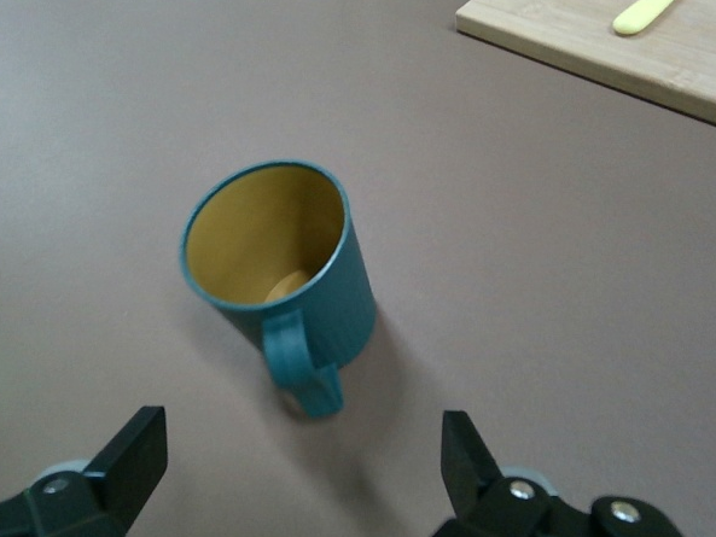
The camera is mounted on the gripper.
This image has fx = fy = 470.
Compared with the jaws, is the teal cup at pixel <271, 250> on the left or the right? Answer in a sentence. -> Relative to my fingers, the teal cup at pixel <271, 250> is on my left.
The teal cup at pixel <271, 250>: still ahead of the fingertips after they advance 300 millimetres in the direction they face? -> no
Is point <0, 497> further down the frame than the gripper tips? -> Yes.
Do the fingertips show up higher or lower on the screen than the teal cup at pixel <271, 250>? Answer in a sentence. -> The fingertips are lower in the frame.
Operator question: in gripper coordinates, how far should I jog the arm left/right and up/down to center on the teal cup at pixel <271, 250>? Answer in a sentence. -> The sideways and vertical offset from the gripper's axis to the teal cup at pixel <271, 250> is 28 millimetres left and 57 millimetres up.
